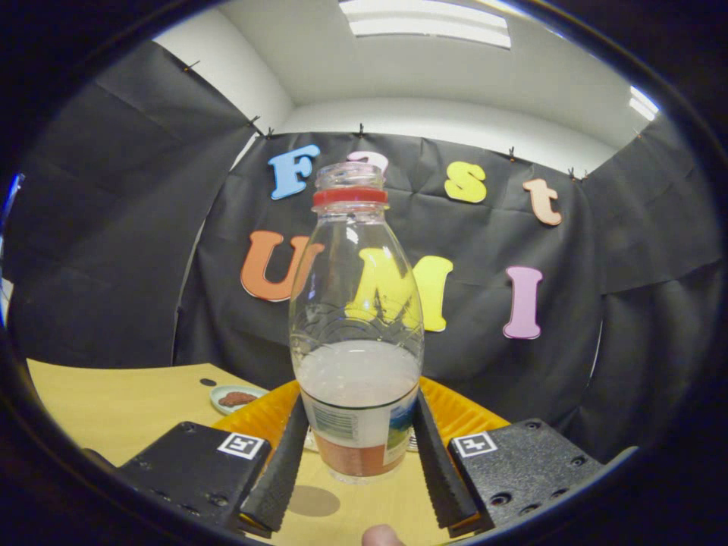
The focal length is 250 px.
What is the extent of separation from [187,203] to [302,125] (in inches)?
47.32

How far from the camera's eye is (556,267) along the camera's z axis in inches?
29.32

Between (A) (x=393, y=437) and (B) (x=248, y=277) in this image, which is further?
(B) (x=248, y=277)

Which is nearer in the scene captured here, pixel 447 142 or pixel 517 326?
pixel 517 326

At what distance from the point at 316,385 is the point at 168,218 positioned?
119.7 cm

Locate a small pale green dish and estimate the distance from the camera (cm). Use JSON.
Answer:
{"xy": [236, 397], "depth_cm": 52.7}

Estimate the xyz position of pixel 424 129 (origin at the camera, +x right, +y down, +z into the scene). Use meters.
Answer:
(0.385, -1.050, 1.296)

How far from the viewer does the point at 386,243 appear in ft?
0.328

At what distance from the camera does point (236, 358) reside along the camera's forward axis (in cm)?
79.7

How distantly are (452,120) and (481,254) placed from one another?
1240 mm

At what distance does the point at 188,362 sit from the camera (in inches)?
32.73

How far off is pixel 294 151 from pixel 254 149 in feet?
0.932

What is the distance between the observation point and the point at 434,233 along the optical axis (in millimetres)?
891

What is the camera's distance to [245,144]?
118.6cm

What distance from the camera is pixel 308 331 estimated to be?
9.6 centimetres

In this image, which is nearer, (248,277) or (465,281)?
(465,281)

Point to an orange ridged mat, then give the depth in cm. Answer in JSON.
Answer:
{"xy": [465, 413], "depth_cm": 8.9}

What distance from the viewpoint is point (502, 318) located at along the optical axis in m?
0.719

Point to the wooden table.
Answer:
(124, 402)

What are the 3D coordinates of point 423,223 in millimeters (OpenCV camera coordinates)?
(226, -218, 913)

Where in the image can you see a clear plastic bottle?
[356, 326]
